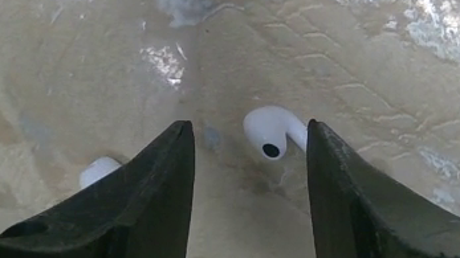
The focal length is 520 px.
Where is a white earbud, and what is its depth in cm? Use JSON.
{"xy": [268, 125], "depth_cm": 17.6}
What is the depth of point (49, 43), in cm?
17.3
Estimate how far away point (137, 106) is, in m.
0.177
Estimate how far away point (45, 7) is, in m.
0.171
